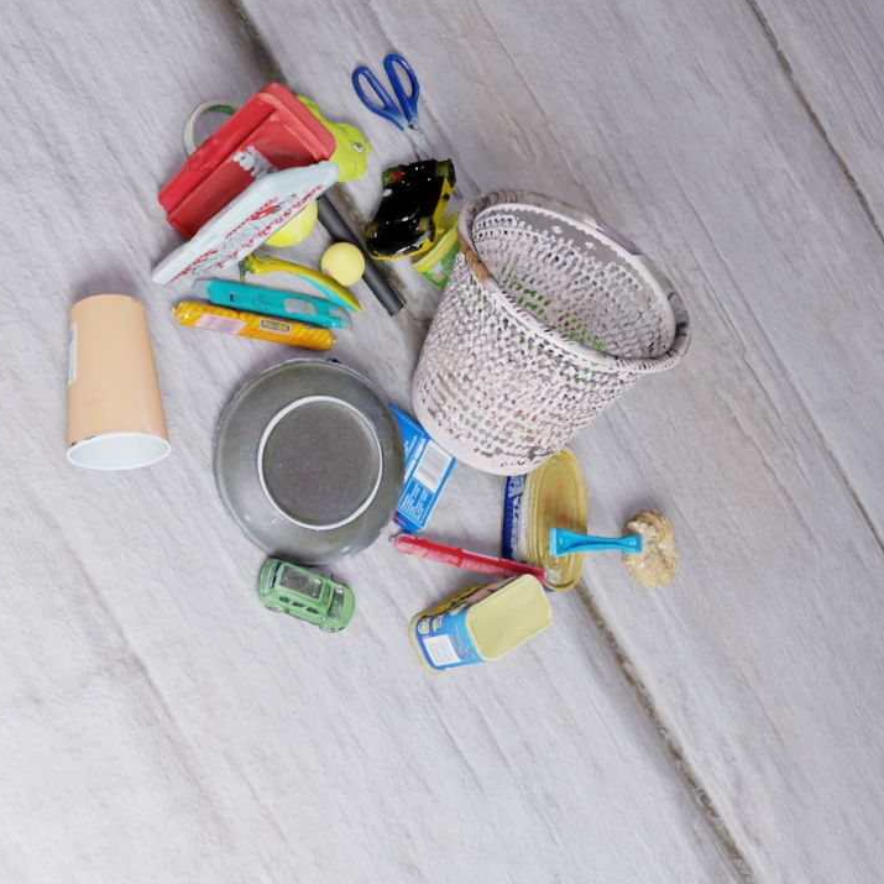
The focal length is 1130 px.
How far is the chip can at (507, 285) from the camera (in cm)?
114.1
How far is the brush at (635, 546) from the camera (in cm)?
110.5
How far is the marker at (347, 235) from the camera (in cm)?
108.0
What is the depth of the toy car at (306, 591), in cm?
94.8
